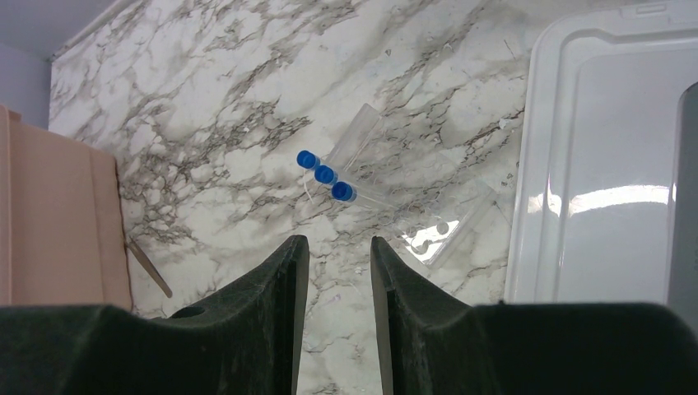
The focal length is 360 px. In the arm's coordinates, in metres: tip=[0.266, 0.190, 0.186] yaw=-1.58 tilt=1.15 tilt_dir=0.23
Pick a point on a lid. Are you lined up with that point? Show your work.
Lid: at (614, 61)
Spot straight below the gripper: (443, 260)
Offset right in the image: about 0.137 m
Offset up in the image: about 0.139 m
Image right, in the arm's axes = (cos(yaw), sin(yaw)) = (cos(-1.58), sin(-1.58)) = (-0.009, -1.000)
Image up, in the arm's axes = (-sin(yaw), cos(yaw)) = (1.000, -0.009)
Move = offset right * image right + offset up * image up = 0.137 * (-0.009, -1.000) + 0.139 * (1.000, -0.009) = (0.138, -0.138) m
Target = tip + move = (0.266, 0.190) + (0.138, -0.138) = (0.404, 0.052) m
Length of the move = sqrt(0.138^2 + (-0.138)^2) = 0.195 m
Lined up (within 0.02 m)? 0.195 >= 0.02, so no
